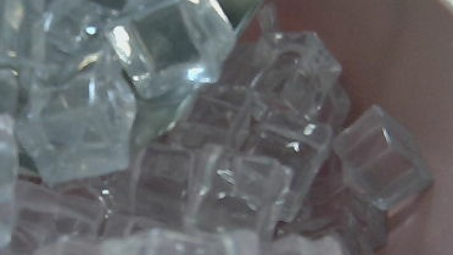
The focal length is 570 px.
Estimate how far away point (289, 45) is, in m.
0.202
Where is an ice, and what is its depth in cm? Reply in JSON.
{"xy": [384, 165], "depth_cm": 18.3}
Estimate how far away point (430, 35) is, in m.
0.193
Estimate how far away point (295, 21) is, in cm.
22.9
